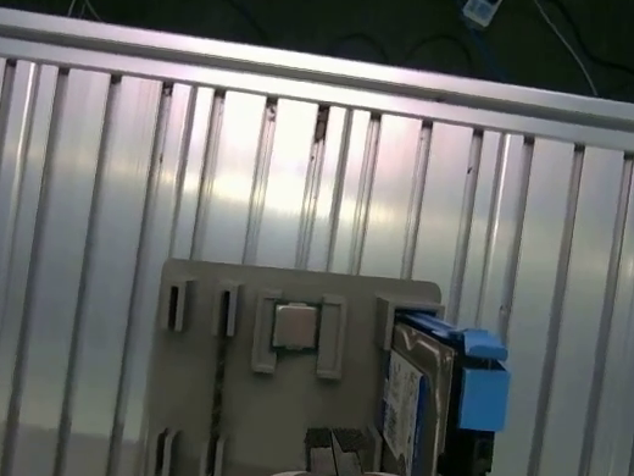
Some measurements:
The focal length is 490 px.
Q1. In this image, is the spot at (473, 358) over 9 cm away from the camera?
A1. Yes.

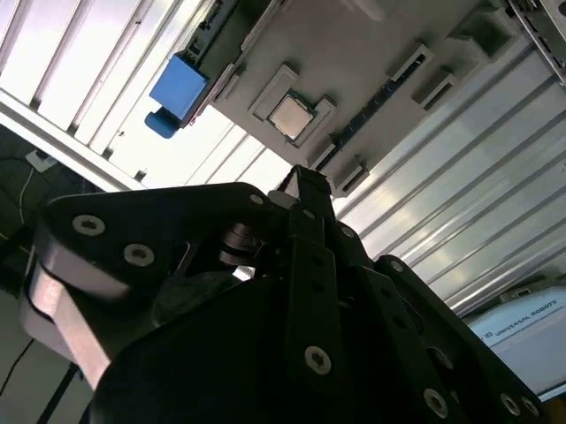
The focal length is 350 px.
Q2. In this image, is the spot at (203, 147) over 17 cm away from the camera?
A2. Yes.

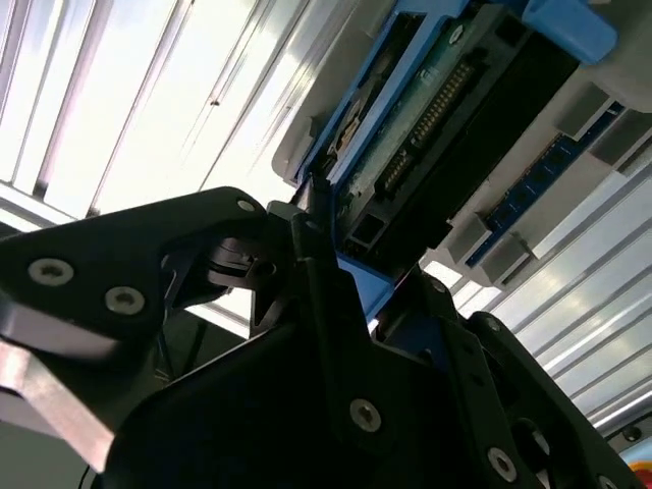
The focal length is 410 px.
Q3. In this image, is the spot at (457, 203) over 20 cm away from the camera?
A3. No.

